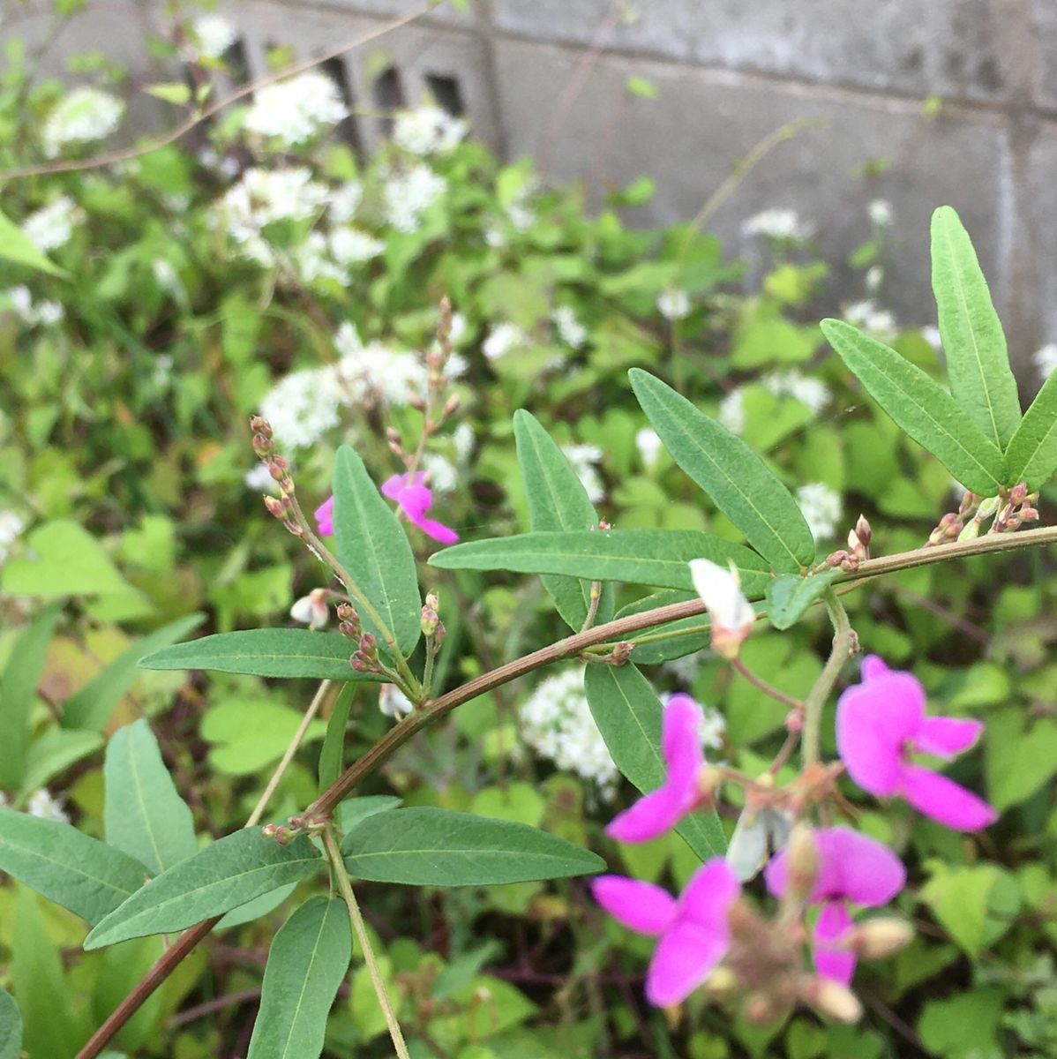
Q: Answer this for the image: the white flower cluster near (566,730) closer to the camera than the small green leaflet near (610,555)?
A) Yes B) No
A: B)
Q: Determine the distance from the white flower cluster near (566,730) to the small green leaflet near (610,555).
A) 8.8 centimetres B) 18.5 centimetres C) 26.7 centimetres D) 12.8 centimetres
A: B)
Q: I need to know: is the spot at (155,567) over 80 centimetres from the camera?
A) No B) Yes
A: A)
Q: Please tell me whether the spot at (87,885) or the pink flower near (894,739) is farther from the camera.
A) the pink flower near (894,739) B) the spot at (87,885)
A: B)
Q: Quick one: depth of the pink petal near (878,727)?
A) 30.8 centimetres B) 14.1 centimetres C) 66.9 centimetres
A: B)
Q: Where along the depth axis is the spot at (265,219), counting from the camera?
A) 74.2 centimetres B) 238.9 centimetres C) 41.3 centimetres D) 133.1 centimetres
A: C)
